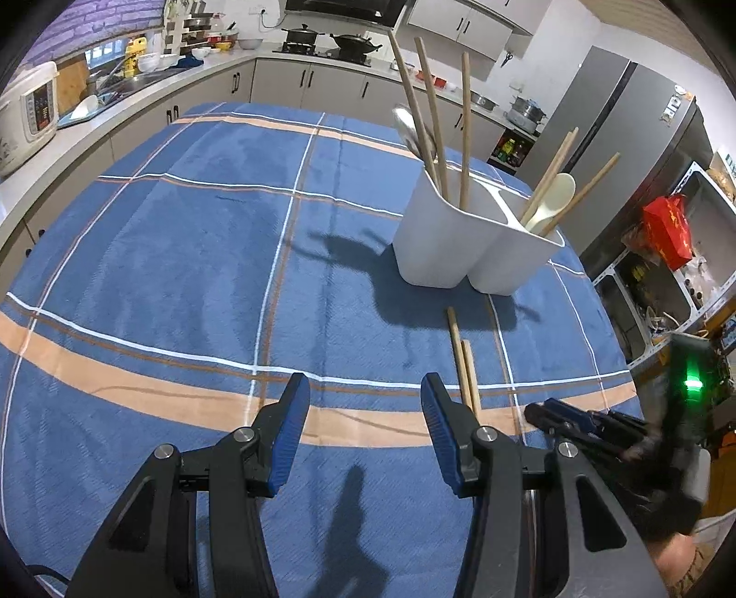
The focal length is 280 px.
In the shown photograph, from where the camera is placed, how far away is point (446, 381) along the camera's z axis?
0.210 m

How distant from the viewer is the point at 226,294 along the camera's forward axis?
19.4 centimetres

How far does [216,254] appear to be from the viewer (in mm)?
211

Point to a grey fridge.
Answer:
(611, 138)

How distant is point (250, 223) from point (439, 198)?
0.170 metres

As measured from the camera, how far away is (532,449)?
0.070 metres

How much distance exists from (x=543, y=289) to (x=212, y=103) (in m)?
0.698

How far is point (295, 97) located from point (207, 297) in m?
2.053

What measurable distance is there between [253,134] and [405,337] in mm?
375

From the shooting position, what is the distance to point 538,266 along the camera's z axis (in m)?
0.244

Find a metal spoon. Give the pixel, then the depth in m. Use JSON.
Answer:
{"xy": [407, 126], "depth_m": 0.189}

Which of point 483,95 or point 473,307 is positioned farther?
point 483,95

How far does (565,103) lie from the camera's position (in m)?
1.133

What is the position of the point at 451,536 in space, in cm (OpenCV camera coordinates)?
(5.8, 15.6, 13.9)

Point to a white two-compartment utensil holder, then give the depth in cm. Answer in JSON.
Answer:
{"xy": [460, 248], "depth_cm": 21.3}

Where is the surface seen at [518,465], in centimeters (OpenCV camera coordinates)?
(4.1, 4.3, 6.0)

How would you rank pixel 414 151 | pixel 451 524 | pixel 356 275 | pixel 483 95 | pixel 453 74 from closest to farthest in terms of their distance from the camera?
pixel 451 524 → pixel 414 151 → pixel 356 275 → pixel 453 74 → pixel 483 95

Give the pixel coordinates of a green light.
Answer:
(690, 382)

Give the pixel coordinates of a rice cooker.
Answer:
(28, 114)

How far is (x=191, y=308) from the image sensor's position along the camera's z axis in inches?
7.02

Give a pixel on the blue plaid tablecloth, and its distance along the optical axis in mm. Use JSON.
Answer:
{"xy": [192, 238], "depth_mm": 212}

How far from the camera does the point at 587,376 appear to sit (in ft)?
0.871

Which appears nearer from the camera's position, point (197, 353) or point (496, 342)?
point (197, 353)
